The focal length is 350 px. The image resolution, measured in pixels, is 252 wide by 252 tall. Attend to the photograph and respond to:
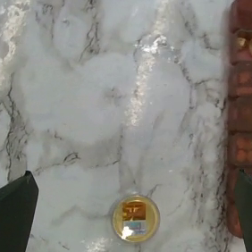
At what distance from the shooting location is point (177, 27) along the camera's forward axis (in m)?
0.301

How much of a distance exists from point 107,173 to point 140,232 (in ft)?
0.174

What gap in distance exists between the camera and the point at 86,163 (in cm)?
28.4

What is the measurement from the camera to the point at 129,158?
0.289 metres

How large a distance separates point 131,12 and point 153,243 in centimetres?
19.4

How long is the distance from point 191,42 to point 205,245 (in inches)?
6.88

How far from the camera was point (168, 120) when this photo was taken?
29.6cm

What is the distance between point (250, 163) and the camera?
280 mm

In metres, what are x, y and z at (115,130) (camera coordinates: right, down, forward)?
(-0.008, 0.003, 0.289)

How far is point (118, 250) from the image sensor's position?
0.283m

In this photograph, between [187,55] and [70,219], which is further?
[187,55]

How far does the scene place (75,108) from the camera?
0.286 metres

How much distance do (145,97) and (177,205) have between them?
3.73 inches

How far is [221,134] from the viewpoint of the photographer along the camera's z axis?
11.87 inches

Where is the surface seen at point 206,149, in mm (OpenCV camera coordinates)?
(70, 20, 299)

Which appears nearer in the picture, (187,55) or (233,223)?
(233,223)
